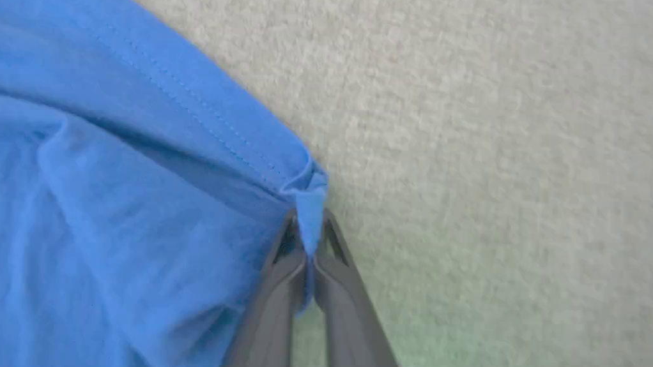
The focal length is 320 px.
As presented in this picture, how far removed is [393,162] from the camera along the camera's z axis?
0.105 meters

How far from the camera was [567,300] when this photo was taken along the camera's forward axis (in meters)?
0.109

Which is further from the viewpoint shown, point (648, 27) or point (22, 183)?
point (648, 27)

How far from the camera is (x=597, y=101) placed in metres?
0.118

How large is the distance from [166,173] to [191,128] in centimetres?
1.6

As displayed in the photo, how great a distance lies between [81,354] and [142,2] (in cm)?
11.2

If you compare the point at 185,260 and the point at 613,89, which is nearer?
the point at 185,260

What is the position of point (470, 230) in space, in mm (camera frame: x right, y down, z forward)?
(47, 15, 106)

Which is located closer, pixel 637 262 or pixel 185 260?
pixel 185 260

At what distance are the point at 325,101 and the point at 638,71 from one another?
0.410ft

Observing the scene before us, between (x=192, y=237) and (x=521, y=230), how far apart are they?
0.347 ft

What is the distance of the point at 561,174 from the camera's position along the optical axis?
113 mm

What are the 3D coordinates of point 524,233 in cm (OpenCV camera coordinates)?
(6.6, 1.7, 10.8)

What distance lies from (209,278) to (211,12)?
8.7cm

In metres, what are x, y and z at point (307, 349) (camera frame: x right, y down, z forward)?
(-0.006, 0.050, 0.095)

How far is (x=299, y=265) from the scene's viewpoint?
7.7 cm

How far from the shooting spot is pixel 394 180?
0.104 meters

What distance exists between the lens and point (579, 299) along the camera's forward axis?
10.9cm

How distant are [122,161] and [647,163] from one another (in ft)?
0.597

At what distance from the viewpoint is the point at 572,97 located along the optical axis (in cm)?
11.7

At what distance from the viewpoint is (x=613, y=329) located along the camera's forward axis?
0.110m
